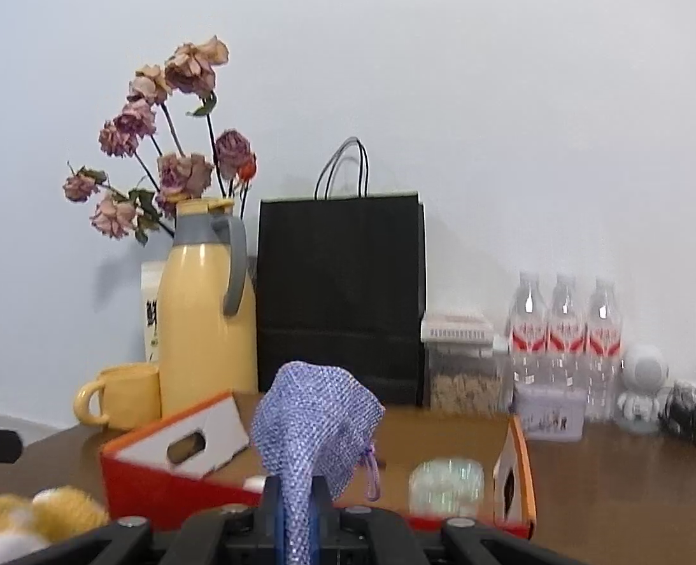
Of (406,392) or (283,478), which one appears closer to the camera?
(283,478)

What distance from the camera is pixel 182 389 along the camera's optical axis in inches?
23.29

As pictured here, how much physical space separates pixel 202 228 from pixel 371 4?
553 mm

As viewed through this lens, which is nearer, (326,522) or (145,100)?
(326,522)

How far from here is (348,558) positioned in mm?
83

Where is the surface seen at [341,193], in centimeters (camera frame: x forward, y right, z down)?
(81.2, -0.9, -15.5)

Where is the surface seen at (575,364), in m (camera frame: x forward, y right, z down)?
(0.664, 0.354, 0.110)

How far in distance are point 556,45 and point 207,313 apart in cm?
74.1

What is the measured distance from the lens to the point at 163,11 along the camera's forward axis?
90.2cm

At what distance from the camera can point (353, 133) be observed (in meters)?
0.807

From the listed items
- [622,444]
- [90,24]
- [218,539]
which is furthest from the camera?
[90,24]

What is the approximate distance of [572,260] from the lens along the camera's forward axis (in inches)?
28.27

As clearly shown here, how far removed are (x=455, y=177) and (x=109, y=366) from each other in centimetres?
80.9

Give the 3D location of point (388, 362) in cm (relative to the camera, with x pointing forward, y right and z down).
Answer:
(67.4, 5.9, 11.4)

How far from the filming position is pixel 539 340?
0.681 m

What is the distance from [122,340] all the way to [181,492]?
73.0cm

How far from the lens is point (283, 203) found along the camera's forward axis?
73.1 centimetres

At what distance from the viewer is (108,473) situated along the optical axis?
12.70 inches

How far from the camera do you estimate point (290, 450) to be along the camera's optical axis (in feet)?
0.413

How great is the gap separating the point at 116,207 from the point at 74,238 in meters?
0.410

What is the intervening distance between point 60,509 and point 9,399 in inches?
42.84

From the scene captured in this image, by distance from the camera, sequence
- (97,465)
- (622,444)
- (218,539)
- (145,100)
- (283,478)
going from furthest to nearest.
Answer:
1. (145,100)
2. (622,444)
3. (97,465)
4. (283,478)
5. (218,539)

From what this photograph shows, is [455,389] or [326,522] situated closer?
[326,522]
